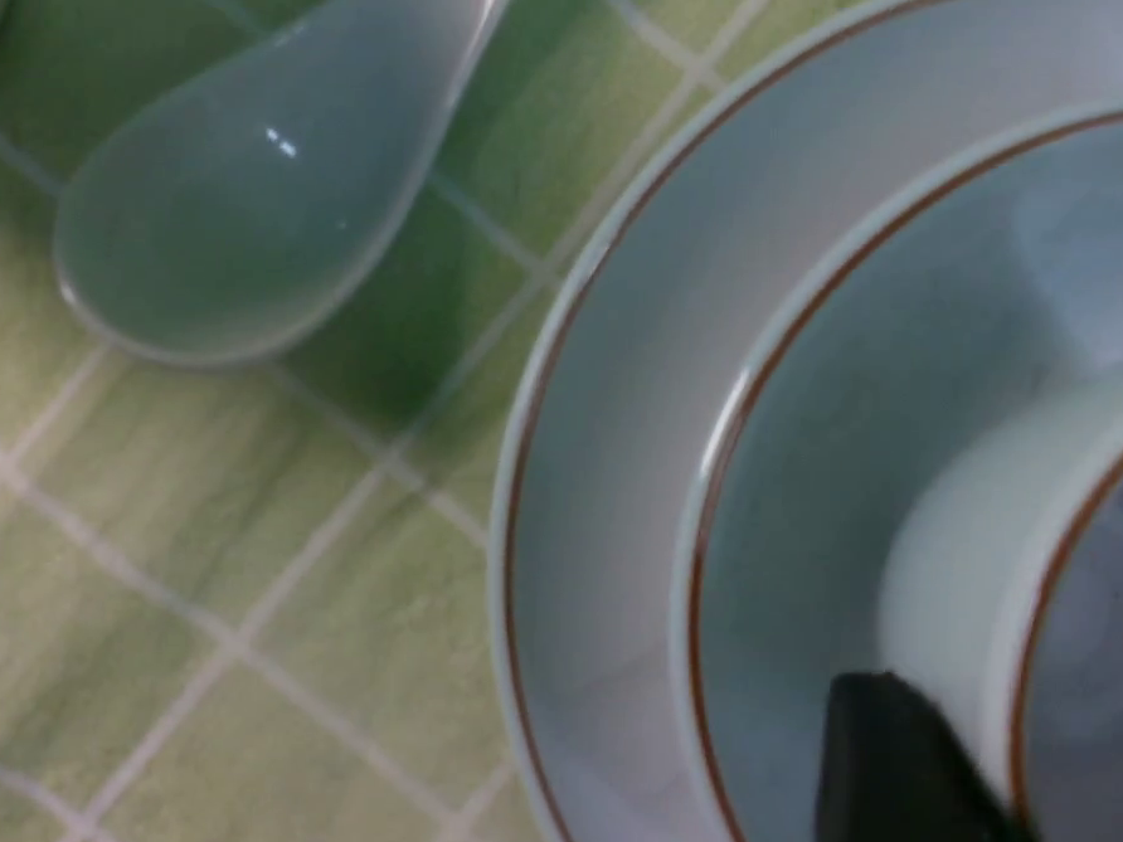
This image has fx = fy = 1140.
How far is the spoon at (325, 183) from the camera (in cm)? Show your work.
Physical size: about 3.7 cm
Edges: (217, 65), (384, 248)
Apparent size = sqrt((384 - 217)^2 + (248 - 65)^2) = 248 px
Depth = focal length * physical size / apparent size = 1140 * 3.7 / 248 = 17.0 cm
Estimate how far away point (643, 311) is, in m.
0.168
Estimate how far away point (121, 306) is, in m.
0.182
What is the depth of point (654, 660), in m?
0.177
